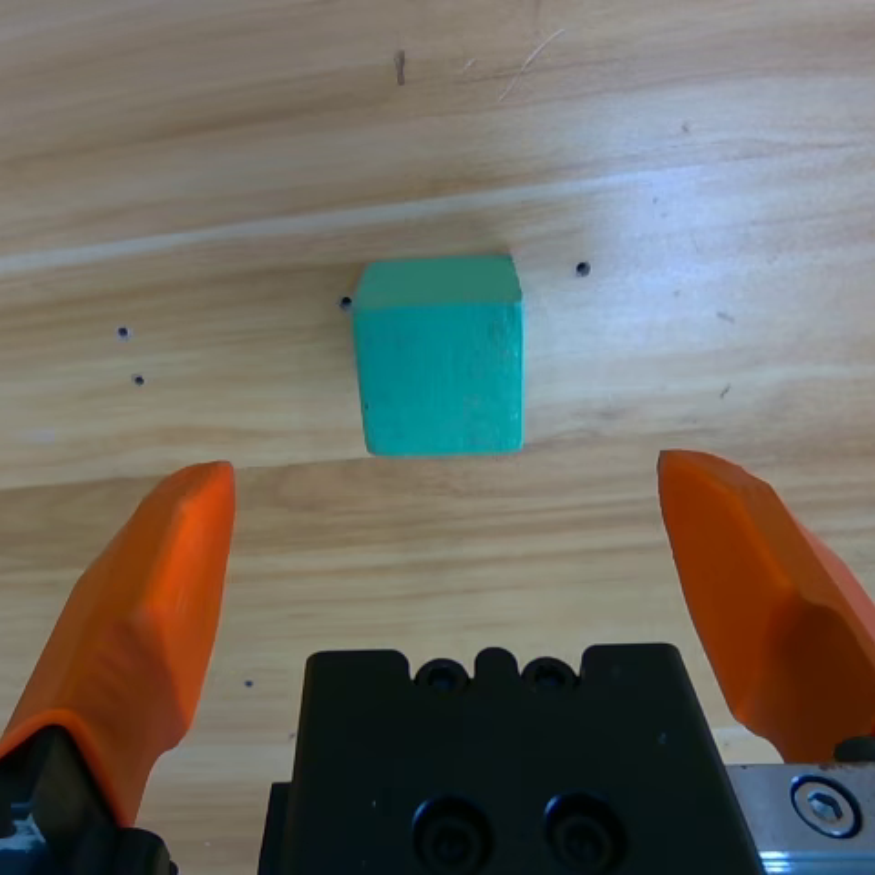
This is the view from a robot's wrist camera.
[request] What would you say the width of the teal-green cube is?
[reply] Somewhere near 3.9 cm.
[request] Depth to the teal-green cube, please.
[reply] 16.9 cm, roughly.
